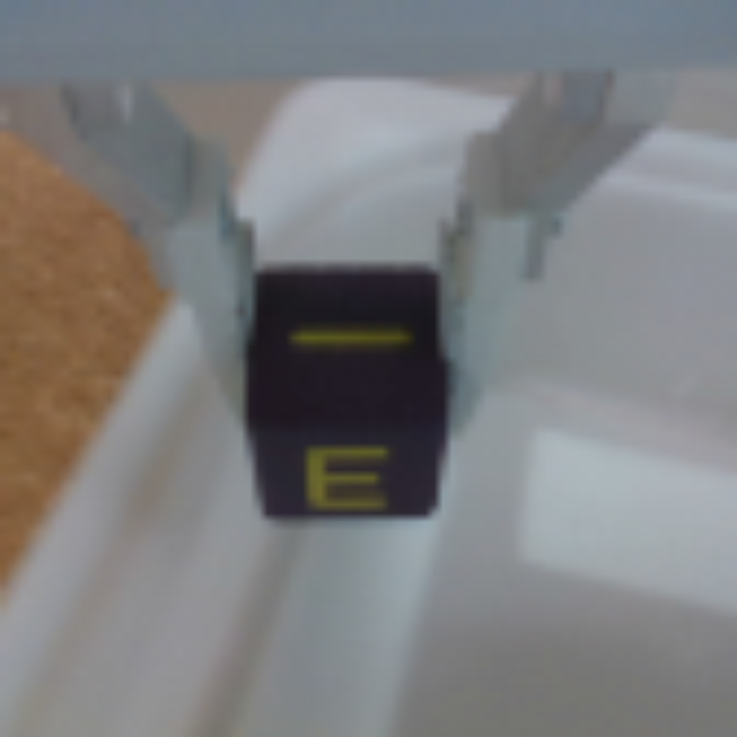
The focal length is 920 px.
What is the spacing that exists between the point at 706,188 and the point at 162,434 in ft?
0.545

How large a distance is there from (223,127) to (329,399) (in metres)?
0.246

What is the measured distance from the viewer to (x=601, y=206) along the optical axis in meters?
0.269

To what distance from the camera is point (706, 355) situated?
0.300m

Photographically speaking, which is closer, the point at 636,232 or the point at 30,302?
the point at 636,232

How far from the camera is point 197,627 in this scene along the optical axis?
22.6 cm

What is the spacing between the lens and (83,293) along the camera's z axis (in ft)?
1.130

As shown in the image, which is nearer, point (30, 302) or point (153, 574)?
point (153, 574)

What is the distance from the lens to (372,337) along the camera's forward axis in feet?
0.596

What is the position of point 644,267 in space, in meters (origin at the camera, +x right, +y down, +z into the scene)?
(0.081, -0.031, 0.280)

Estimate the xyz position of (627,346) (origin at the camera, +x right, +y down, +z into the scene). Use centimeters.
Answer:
(8.1, -0.8, 30.1)

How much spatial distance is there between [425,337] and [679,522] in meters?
0.145

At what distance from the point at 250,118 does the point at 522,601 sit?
23.3 centimetres

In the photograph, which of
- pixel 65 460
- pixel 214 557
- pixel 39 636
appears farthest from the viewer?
pixel 65 460

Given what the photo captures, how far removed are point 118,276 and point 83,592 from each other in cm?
17.7

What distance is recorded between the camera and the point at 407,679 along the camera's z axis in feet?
0.833

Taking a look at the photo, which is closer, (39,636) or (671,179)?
(39,636)

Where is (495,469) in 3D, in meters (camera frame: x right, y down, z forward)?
(0.038, 0.032, 0.297)

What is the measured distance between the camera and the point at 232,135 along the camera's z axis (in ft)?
1.264

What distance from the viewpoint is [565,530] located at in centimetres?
28.5

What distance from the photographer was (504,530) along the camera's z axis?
28.4 centimetres

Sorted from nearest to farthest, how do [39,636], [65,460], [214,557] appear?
1. [39,636]
2. [214,557]
3. [65,460]

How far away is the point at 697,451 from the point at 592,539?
5.1 centimetres
